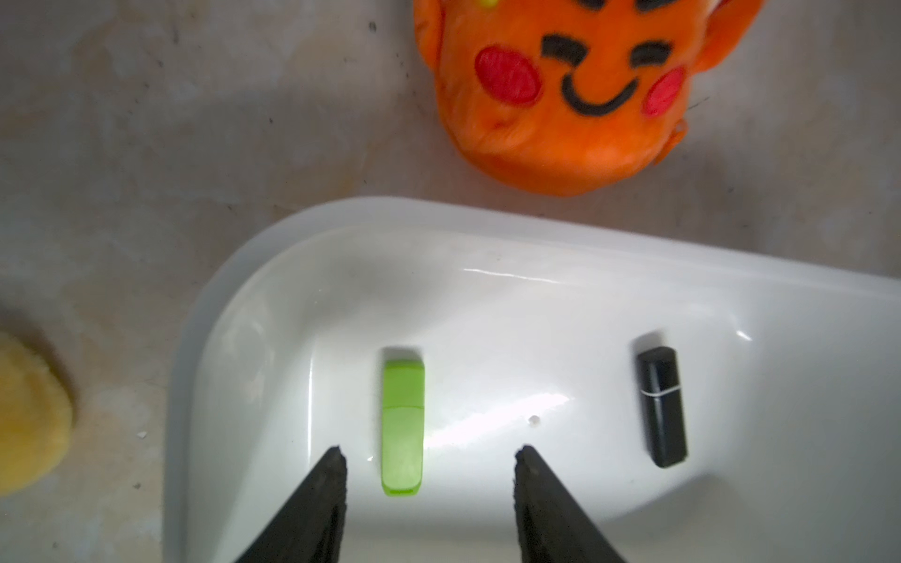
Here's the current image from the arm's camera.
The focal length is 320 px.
Q1. Should the end effector go left or right so it's aligned with the black capped drive at pixel (661, 406)?
A1. Right.

Q2. How far does the arm still need to advance before the fingertips are even with the black capped drive at pixel (661, 406), in cm?
A2. 4.3 cm.

Q3. From the wrist camera view, is the lime-green flash drive at pixel (402, 421) on the gripper's left side?
A3. Yes.

Q4. How far forward until the jaws are level with the lime-green flash drive at pixel (402, 421), in cm?
A4. 3.2 cm.

